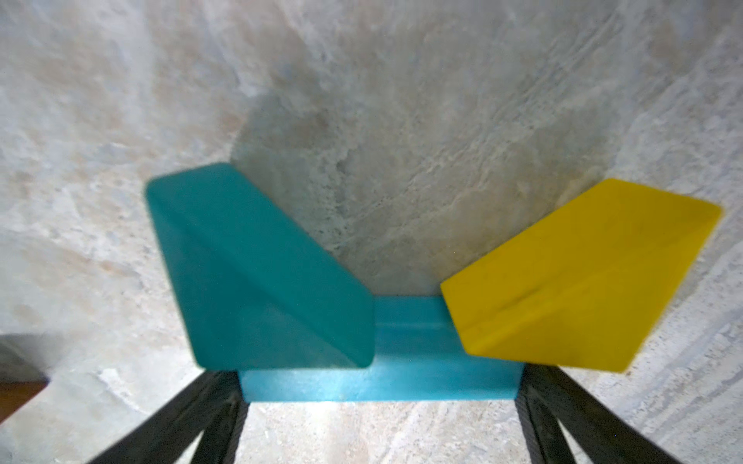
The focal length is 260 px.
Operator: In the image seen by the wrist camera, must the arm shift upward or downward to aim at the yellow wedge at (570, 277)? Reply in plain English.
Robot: To point right at the yellow wedge at (570, 277), the image-frame shift for the gripper is up.
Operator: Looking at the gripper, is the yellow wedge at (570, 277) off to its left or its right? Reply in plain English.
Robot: The side of the gripper that the yellow wedge at (570, 277) is on is the right.
